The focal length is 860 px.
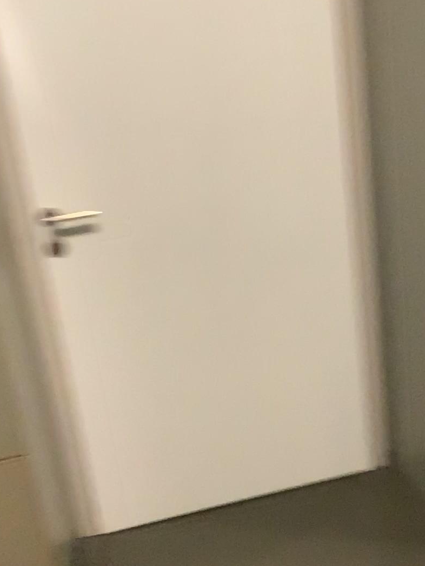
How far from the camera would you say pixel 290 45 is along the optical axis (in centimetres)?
233

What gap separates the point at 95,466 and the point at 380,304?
3.23 ft

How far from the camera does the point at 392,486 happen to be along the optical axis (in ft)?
8.72

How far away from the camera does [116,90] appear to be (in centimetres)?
231

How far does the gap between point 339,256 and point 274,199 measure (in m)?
0.27

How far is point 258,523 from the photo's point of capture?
260cm

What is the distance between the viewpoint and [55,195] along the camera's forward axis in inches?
92.4

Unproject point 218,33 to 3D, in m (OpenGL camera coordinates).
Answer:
(0.02, 0.66, -2.31)

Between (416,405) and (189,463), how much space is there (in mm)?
726

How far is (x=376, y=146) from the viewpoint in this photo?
2.43m

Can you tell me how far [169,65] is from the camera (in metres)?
2.32

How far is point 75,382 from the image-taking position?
8.33ft

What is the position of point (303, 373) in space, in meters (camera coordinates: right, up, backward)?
(0.28, -0.28, -2.66)

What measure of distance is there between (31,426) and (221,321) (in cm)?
69

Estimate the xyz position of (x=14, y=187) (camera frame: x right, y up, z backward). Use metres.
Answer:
(-0.47, 0.23, -2.12)

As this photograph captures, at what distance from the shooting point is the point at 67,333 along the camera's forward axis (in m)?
2.48
